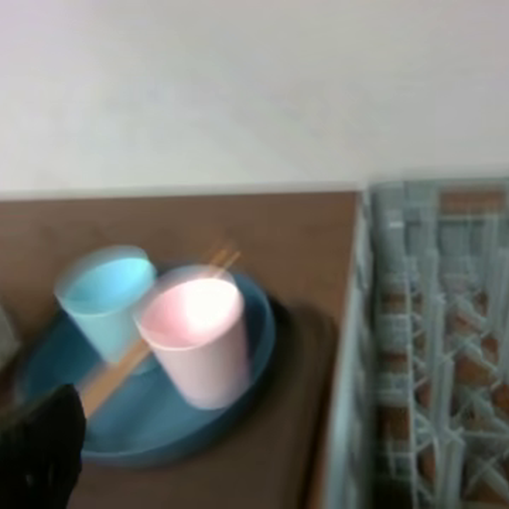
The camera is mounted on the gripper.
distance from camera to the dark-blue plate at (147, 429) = 35.8 cm
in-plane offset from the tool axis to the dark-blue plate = 11.7 cm left / 20.4 cm down
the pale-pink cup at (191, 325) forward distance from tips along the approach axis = 24.6 cm
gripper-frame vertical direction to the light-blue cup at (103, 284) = down
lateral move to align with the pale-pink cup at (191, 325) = 8.7 cm left
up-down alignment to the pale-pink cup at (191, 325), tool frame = 14.0 cm down
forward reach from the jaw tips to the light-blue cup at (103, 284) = 28.4 cm
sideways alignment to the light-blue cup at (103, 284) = 17.2 cm left
